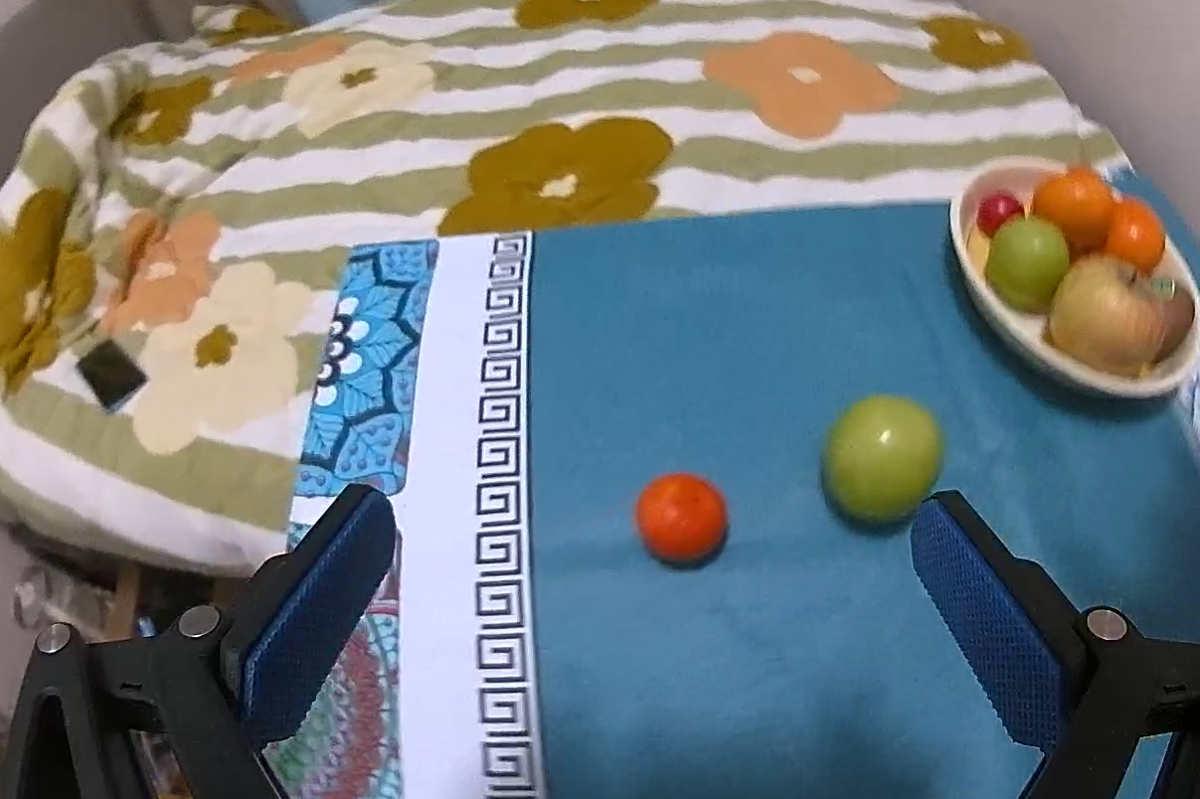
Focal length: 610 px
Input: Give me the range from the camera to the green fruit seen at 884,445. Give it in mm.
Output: Roughly 240 millimetres
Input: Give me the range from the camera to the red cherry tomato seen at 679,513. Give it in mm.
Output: Roughly 243 millimetres
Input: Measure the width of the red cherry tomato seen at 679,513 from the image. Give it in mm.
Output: Roughly 38 millimetres
